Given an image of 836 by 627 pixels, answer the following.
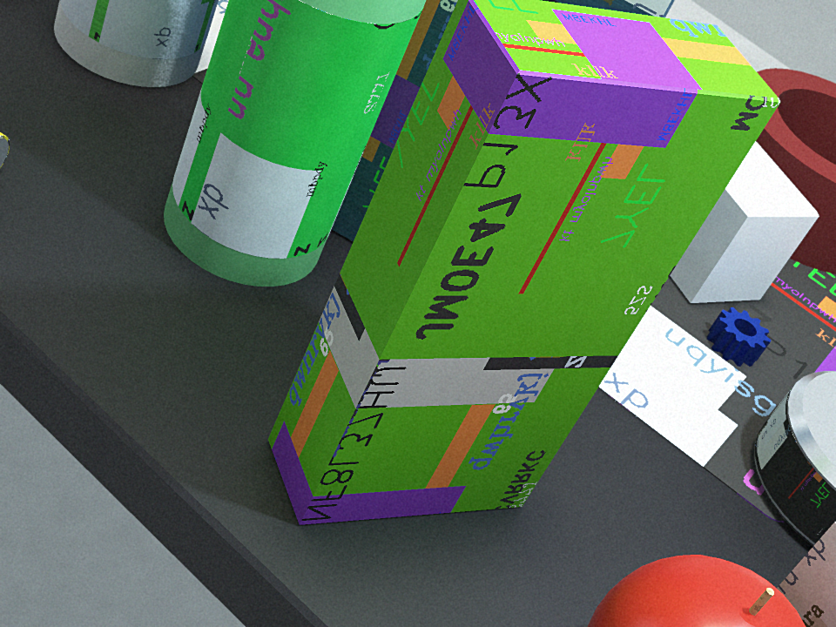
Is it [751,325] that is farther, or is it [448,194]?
[751,325]

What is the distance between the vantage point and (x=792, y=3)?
3.293m

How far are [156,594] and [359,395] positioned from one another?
1.075 metres

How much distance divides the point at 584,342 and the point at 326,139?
123 millimetres

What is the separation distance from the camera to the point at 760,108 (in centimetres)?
37.5

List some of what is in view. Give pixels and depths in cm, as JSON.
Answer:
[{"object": "box", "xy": [510, 253], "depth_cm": 38.2}]

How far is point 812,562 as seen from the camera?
0.434 meters

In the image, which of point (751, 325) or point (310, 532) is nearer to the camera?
point (310, 532)

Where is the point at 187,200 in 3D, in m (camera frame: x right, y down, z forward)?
(-0.087, -0.042, 0.511)

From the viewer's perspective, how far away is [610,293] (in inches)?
16.24

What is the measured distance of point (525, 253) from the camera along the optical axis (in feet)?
1.261

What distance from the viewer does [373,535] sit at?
0.453 m

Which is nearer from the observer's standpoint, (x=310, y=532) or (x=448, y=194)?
(x=448, y=194)

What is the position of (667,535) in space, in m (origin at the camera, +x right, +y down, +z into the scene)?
(0.093, 0.082, 0.505)

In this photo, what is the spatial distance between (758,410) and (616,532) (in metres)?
0.118

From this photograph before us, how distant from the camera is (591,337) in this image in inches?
16.77

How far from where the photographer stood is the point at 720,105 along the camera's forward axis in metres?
0.368
